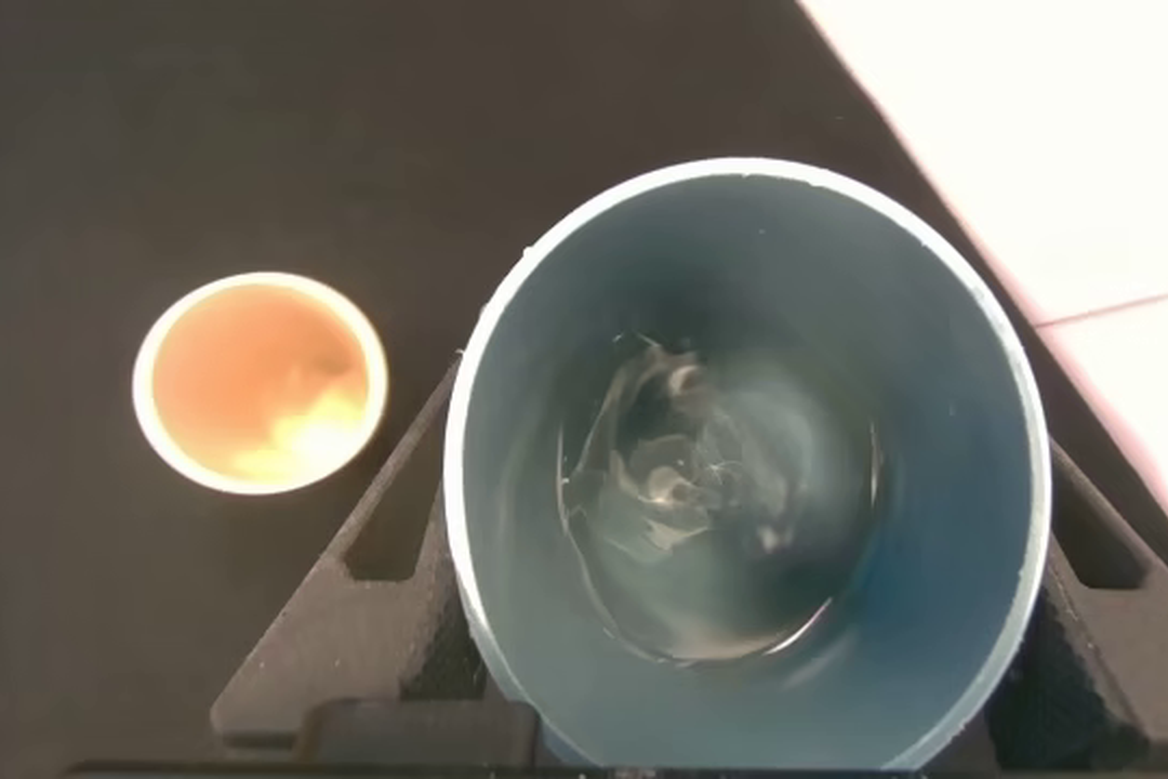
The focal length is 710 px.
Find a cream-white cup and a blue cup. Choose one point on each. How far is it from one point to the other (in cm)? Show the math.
Cream-white cup: at (262, 375), depth ≈ 32.9 cm
Blue cup: at (738, 258), depth ≈ 10.0 cm
Difference in the image plane ≈ 20.1 cm
Depth difference = 32.9 − 10.0 = 22.9 cm
Total distance = √(difference in the image plane² + depth difference²) = √(20.1² + 22.9²) = 30.5 cm
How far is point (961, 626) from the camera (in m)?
0.083
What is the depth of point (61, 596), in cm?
30.7
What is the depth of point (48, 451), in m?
0.309
